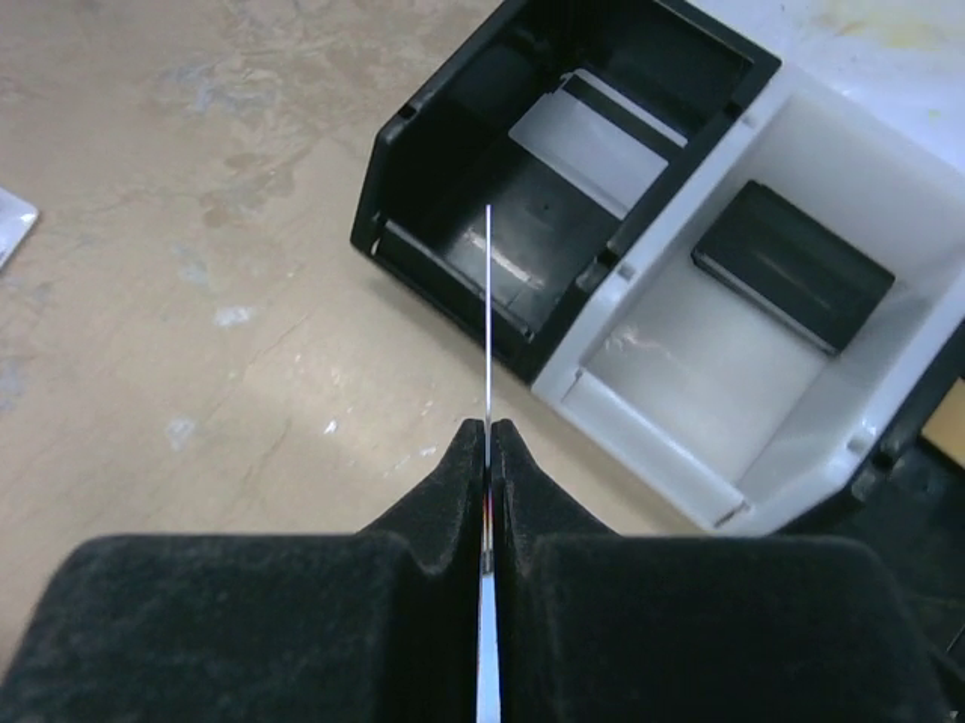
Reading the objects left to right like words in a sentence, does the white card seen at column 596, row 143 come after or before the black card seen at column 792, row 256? before
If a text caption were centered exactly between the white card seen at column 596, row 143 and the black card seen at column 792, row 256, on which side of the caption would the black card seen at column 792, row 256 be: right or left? right
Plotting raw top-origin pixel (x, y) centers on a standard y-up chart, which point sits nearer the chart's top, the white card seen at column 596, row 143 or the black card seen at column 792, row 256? the black card
